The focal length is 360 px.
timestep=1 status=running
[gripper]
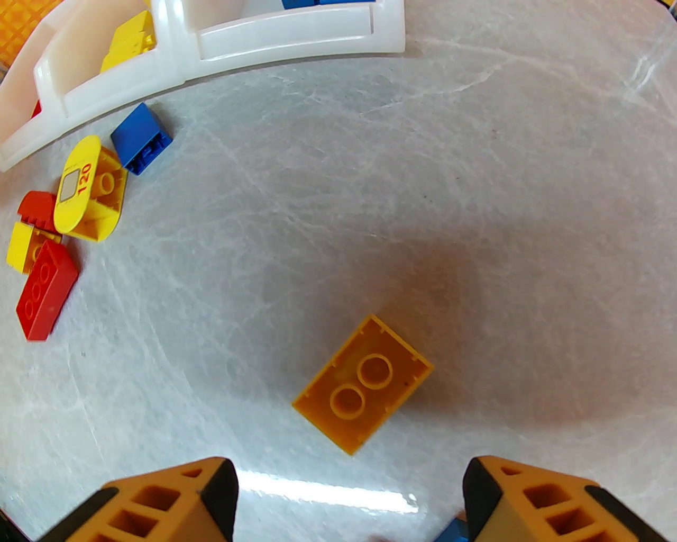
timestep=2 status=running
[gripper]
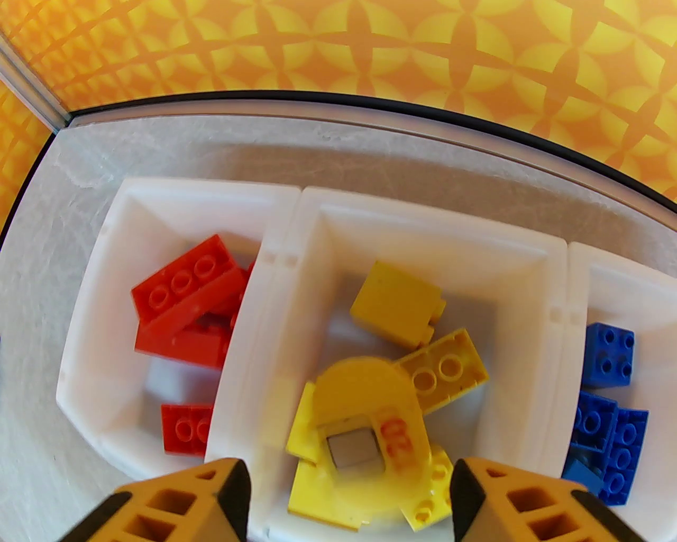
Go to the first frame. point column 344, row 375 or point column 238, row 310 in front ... Point column 344, row 375.
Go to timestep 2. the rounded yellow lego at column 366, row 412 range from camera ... 5.3 inches.
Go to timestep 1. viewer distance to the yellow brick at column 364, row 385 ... 5.1 inches.
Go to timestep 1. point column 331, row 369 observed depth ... 5.2 inches.
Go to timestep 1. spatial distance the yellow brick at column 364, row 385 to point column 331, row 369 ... 0.5 inches.
